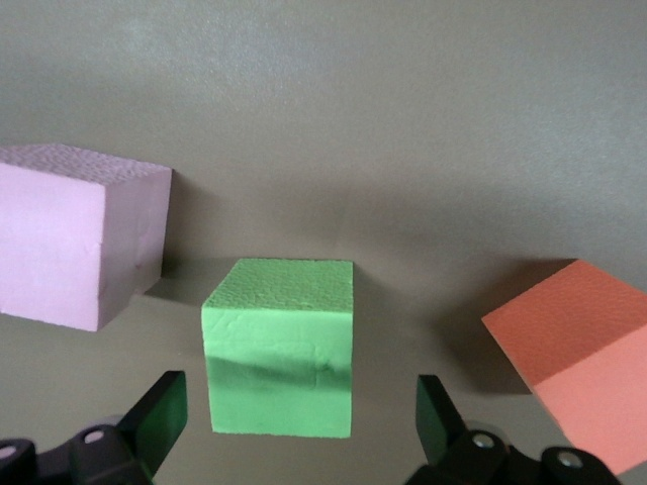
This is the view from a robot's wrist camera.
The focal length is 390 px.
Q: Calling sorted(objects, key=lambda o: o.y) on pixel coordinates with y pointing down, which is first, the green block at (277, 320) or the pink block at (84, 211)?
A: The pink block.
Q: Would moving the green block at (277, 320) a bit to the right, as the camera sees it, bring it sideways closer to the pink block at (84, 211)?
A: No.
Q: As seen from the camera, a string stretched from the gripper to the pink block at (84, 211) would run in which direction, right or left?
A: Left.
Q: To put the orange block at (571, 333) on the opposite side of the green block at (277, 320) in the camera's view, should it be moved left or right?
A: Left.
